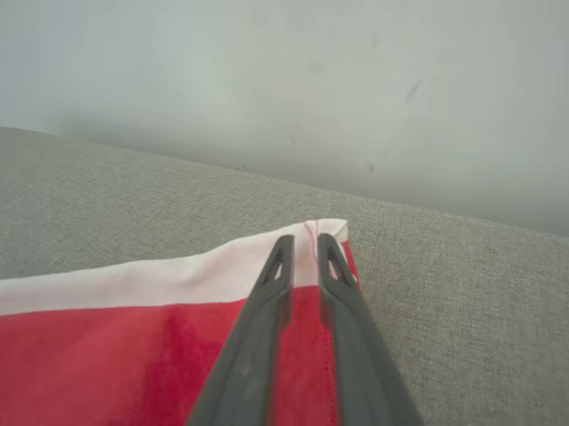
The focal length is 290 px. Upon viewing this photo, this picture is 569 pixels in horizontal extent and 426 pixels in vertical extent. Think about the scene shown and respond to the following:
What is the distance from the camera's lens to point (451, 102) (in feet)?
0.748

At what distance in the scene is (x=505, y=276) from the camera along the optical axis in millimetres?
116

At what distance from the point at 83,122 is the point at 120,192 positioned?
1.260 ft

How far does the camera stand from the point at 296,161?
35.5cm

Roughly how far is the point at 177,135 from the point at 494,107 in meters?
0.368

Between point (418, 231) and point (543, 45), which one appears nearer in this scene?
point (418, 231)

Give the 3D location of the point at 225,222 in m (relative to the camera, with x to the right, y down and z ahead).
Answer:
(-0.032, 0.006, 0.166)

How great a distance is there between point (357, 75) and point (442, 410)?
24.6cm

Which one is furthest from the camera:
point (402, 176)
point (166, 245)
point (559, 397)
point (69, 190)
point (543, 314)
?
point (402, 176)

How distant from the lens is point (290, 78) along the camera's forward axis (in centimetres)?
28.2

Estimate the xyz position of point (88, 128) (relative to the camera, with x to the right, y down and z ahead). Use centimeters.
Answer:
(-31.0, -13.4, 50.3)

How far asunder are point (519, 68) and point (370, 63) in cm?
10.7

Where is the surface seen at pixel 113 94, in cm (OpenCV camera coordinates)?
(-22.3, -15.5, 41.5)

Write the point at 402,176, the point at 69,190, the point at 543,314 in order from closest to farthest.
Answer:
the point at 543,314
the point at 69,190
the point at 402,176

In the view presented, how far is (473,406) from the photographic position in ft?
0.268

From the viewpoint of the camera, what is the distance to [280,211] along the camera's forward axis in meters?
0.164

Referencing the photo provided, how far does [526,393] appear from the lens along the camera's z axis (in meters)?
0.083

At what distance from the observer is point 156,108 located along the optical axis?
397mm

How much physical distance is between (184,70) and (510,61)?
0.301m

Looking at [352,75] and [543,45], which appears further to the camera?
[352,75]

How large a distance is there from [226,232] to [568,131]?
10.28 inches

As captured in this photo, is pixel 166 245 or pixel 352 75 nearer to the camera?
pixel 166 245

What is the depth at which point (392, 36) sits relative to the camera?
217 millimetres
